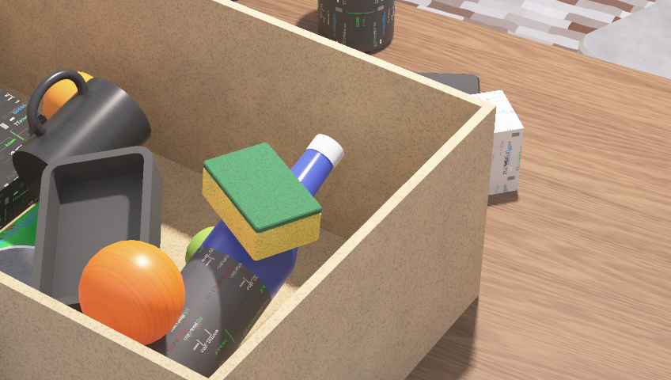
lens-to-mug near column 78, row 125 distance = 1.50 metres
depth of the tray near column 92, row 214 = 1.44 metres
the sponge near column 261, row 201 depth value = 1.34 metres
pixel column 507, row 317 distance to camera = 1.52 metres
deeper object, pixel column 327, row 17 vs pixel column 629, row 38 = pixel column 629, row 38
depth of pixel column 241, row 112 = 1.58 metres
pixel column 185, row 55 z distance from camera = 1.58 metres
